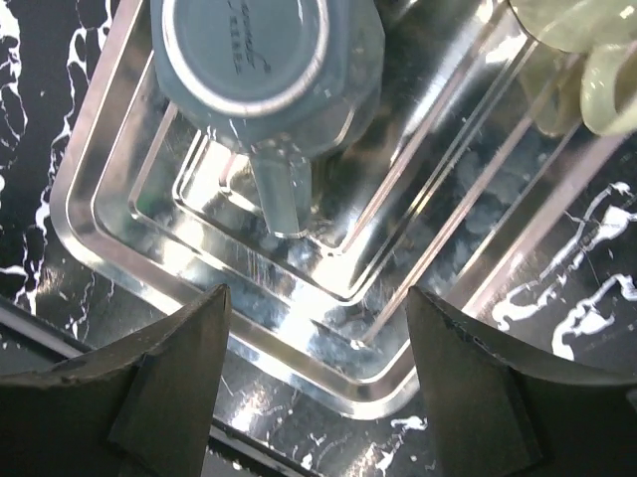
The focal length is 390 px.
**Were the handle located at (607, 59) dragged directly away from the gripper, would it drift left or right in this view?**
right

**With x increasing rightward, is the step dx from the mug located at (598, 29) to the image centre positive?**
no

